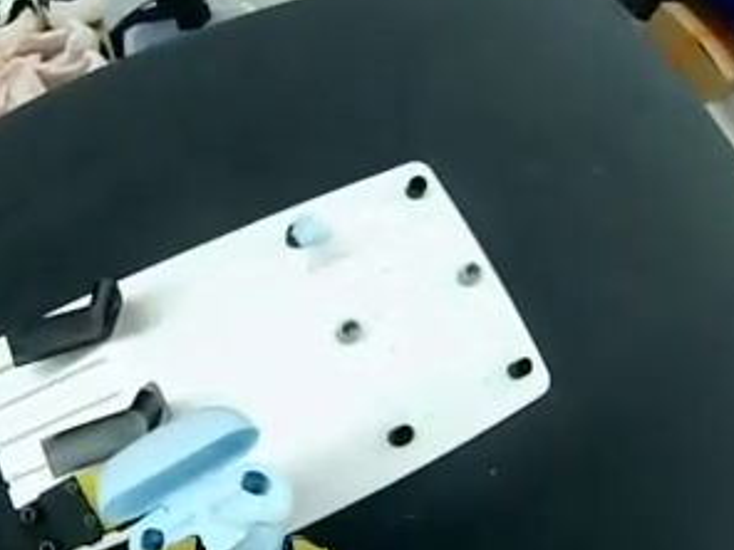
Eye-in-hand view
between the spot at (569, 219) and the spot at (546, 410) which is further from camera
The spot at (569, 219)
Q: distance between the white board near (397, 345) and the spot at (150, 293)?
~13.6cm
does the camera sit more than 10cm from the white board near (397, 345)
(yes/no)
Yes
distance camera the spot at (45, 172)
~28.9cm
